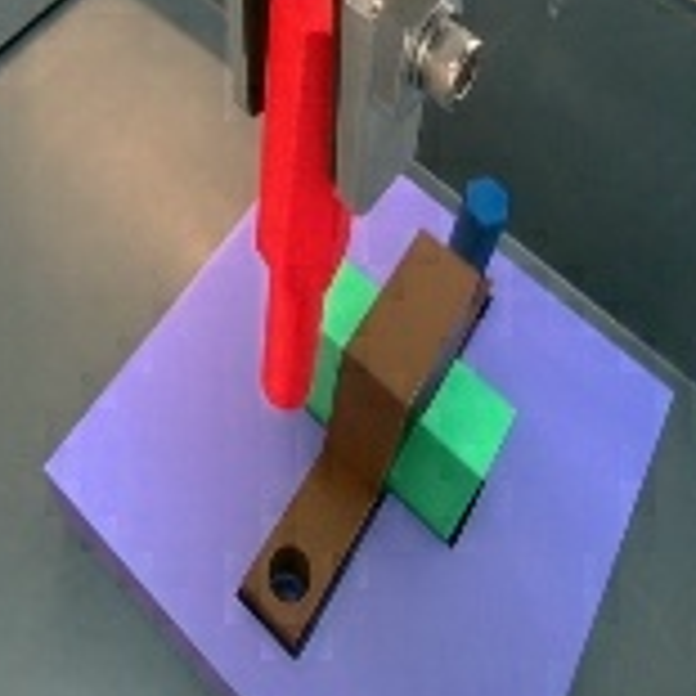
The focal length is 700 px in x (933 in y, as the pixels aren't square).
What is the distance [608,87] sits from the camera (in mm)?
411

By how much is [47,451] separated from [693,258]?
0.381 metres

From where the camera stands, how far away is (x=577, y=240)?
467 millimetres

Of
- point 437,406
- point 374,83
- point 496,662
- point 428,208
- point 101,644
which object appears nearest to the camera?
point 374,83

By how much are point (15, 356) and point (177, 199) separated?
127 millimetres

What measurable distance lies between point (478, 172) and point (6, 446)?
1.074 ft

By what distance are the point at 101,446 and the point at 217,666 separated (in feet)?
0.308

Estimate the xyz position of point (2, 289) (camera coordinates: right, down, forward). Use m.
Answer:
(-0.211, -0.026, 0.409)

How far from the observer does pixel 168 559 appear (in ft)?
1.028

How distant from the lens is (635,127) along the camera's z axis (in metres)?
0.413

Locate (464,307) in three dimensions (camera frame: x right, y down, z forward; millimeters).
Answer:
(47, -13, 293)

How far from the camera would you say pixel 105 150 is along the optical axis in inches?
18.17

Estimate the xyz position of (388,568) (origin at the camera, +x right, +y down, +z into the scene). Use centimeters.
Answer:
(1.8, 7.4, 32.9)

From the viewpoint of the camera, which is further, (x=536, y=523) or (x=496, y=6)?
(x=496, y=6)

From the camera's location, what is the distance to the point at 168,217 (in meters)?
0.448

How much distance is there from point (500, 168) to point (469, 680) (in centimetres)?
26.0

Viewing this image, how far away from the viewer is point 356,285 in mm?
318

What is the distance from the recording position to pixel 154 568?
311 millimetres

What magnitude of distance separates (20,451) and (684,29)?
1.296 feet

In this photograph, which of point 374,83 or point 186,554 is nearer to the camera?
point 374,83

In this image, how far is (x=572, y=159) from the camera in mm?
444

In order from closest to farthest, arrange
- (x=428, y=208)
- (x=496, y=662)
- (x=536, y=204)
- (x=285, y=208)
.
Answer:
1. (x=285, y=208)
2. (x=496, y=662)
3. (x=428, y=208)
4. (x=536, y=204)

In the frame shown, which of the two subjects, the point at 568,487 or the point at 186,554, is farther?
the point at 568,487
